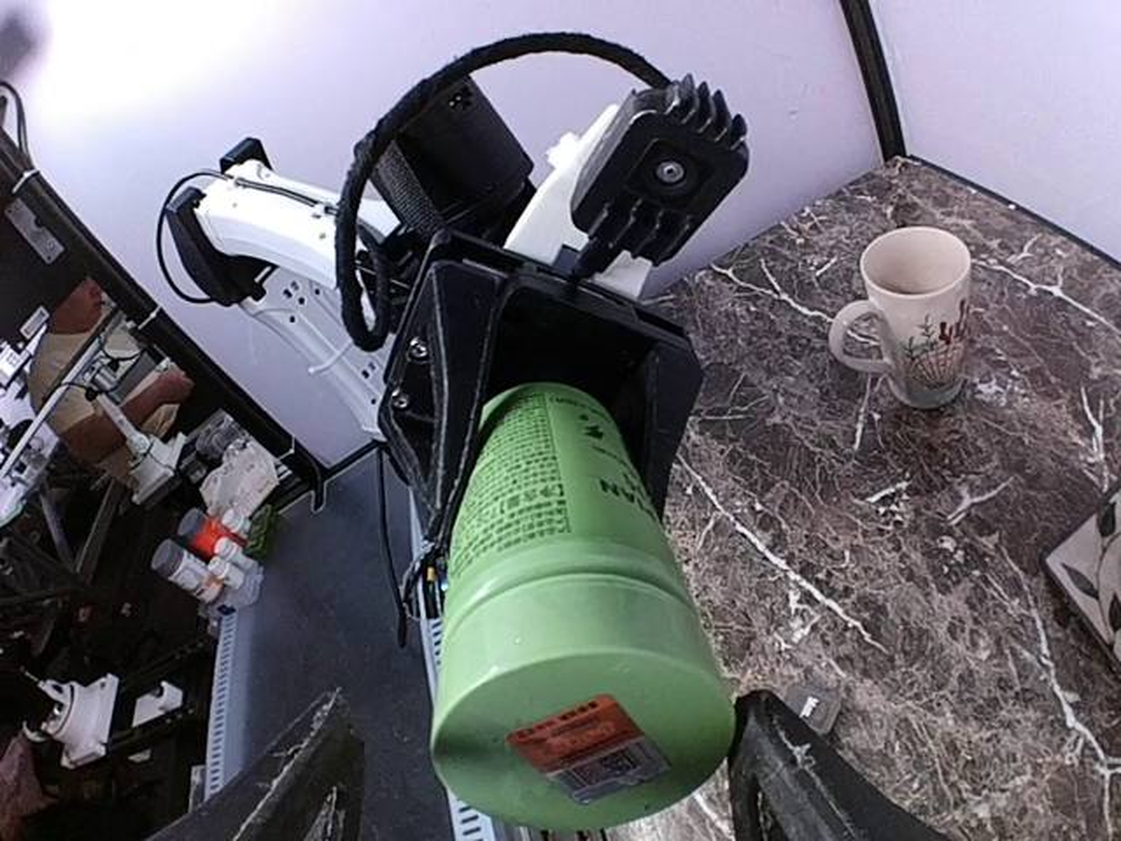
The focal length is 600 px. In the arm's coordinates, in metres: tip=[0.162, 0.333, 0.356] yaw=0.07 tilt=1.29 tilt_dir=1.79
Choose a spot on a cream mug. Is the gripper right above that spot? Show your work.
Cream mug: pixel (911, 316)
Where the gripper would land: (546, 726)
Error right in the picture: about 0.194 m
Error up in the picture: about 0.305 m
Picture right, in the arm's axes = (cos(yaw), sin(yaw)) = (cos(0.07), sin(0.07)) = (0.998, 0.070)
Picture up, in the arm's axes = (-sin(yaw), cos(yaw)) = (-0.070, 0.998)
Move = error right * picture right + error up * picture up = 0.194 * (0.998, 0.070) + 0.305 * (-0.070, 0.998) = (0.172, 0.318) m
Target = tip + move = (0.162, 0.333) + (0.172, 0.318) = (0.334, 0.651) m
Distance to move = sqrt(0.172^2 + 0.318^2) = 0.362 m
Lined up (within 0.02 m)? 0.362 >= 0.02, so no
